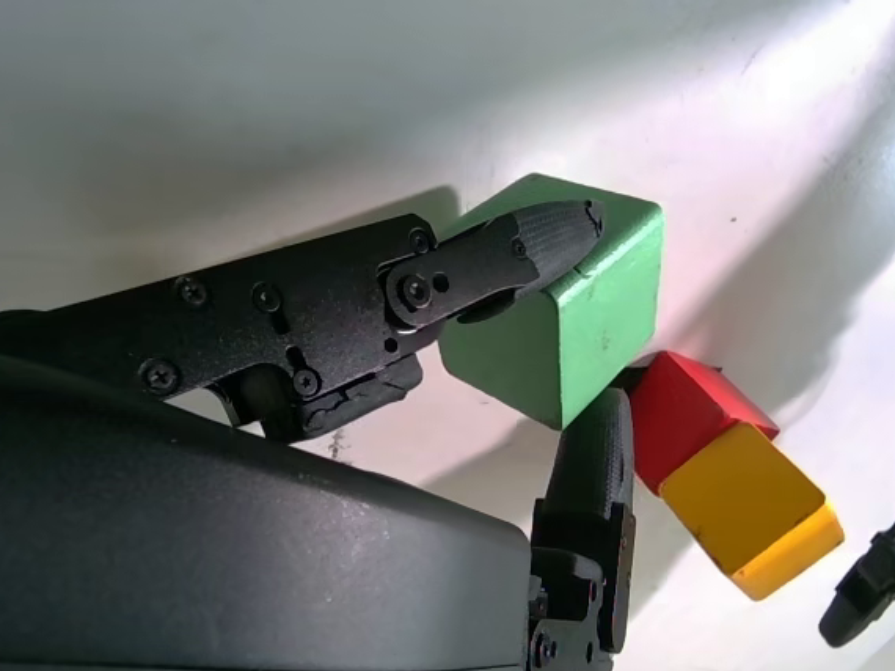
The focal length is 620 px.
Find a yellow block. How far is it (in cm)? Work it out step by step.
Position in the image: (751, 506)
Edge pixels: (703, 447), (802, 569)
Size in the image = √((802 - 703)² + (569 - 447)²) = 157 px
Actual size ≈ 6.2 cm
Depth = focal length · actual size / size in the image = 620 · 6.2 / 157 = 24.5 cm
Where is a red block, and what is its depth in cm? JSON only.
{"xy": [683, 401], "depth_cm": 26.3}
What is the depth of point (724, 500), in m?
0.239
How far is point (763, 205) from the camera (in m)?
0.253
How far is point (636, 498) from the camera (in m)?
0.356
